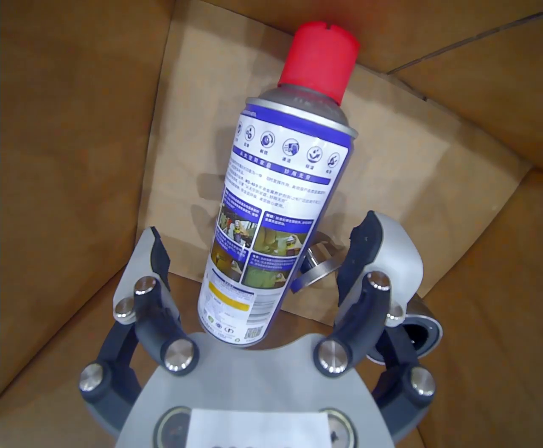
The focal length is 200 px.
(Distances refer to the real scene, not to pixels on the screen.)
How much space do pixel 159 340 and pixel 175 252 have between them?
0.454 ft

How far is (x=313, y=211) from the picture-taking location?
3.93 inches

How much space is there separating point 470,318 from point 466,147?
5.37 inches

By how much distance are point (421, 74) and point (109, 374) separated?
0.20m

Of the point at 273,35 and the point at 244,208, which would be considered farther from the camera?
the point at 273,35

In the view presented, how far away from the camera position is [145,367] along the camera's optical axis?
126mm

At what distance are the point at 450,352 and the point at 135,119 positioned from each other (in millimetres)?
300

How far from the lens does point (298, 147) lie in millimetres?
84

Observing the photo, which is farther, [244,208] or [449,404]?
[449,404]

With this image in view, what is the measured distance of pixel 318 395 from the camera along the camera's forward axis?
1.97 inches

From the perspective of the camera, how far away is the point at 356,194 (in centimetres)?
15.9

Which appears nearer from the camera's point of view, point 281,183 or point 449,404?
point 281,183

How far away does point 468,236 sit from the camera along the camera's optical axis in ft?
0.54

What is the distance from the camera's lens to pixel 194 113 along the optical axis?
5.63 inches

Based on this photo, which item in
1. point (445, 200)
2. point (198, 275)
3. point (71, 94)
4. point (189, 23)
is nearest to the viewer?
point (71, 94)

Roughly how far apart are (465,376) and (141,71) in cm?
31.2

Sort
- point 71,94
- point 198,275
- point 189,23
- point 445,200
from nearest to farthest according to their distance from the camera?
1. point 71,94
2. point 189,23
3. point 445,200
4. point 198,275

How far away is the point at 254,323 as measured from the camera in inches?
5.08

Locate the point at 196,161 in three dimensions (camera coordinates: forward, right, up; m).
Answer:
(0.156, -0.054, 0.042)

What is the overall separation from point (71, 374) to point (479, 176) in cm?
31.4

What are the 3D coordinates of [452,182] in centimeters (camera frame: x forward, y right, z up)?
(14.9, 14.7, 2.6)

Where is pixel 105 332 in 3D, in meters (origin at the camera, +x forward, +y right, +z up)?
(0.136, -0.114, -0.084)

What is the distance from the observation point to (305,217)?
100 mm
